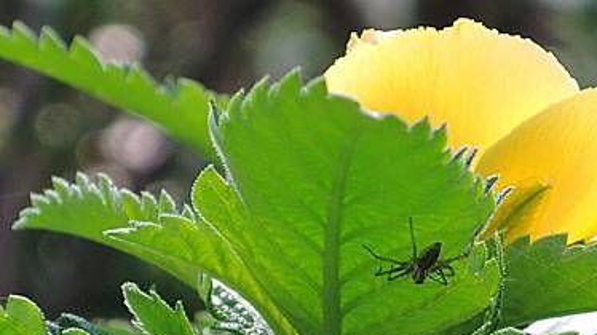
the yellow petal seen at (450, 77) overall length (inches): 1.3
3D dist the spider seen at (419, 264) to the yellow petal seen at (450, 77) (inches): 1.2
